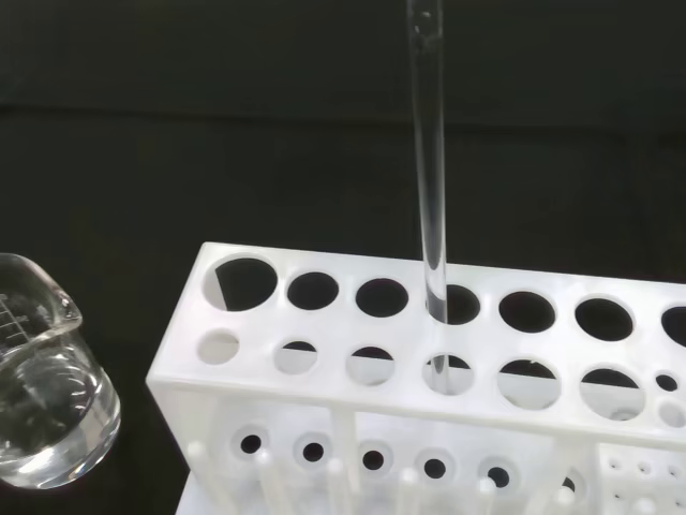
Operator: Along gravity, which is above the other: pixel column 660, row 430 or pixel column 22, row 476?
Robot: pixel column 660, row 430
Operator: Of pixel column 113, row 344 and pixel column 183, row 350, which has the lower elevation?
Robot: pixel column 113, row 344
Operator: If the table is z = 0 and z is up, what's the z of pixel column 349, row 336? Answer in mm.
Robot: 88
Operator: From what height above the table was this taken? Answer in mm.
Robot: 296
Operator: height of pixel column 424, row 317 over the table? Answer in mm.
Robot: 87
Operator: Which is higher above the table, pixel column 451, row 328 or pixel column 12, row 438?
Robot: pixel column 451, row 328
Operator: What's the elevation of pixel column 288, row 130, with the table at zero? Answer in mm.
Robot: 0
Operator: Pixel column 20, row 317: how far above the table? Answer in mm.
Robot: 57
